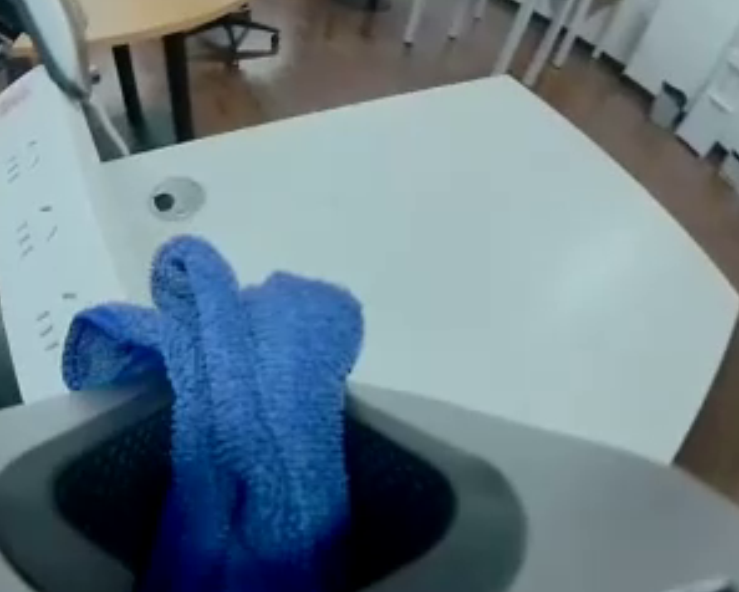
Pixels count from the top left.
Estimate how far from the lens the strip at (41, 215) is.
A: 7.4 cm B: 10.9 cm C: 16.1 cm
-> B
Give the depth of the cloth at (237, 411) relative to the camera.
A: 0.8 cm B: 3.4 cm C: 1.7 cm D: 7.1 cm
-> D
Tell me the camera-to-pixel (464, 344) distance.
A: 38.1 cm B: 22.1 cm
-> A
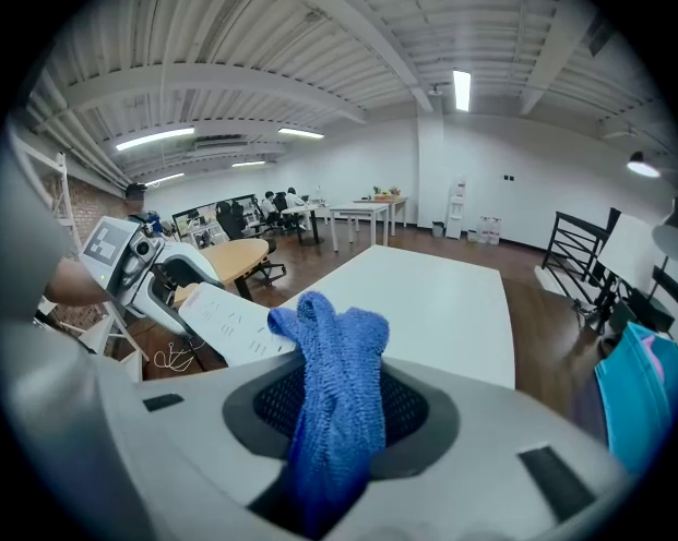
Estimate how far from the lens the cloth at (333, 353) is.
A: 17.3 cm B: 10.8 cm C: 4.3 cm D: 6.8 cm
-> D
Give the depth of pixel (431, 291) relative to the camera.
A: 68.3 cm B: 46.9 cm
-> B
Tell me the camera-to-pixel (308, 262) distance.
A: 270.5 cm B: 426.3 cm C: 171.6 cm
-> A
